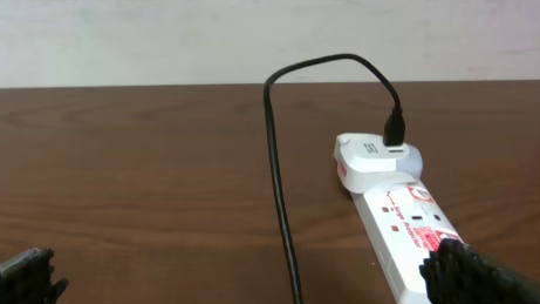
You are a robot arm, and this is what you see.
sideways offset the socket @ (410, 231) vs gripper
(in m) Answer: right 0.139 meters
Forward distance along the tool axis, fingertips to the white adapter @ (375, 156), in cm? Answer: 22.4 centimeters
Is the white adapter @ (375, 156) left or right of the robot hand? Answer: right
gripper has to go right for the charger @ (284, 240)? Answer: yes
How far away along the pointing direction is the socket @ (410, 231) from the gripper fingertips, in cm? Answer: 16.9 centimeters
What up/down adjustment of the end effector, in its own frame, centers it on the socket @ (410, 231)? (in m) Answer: down 0.115 meters
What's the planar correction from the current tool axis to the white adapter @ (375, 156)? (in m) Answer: right 0.124 meters, then down 0.077 meters
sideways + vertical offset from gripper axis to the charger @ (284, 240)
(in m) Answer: right 0.043 meters, then down 0.133 meters
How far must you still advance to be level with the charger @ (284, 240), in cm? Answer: 18.1 centimeters
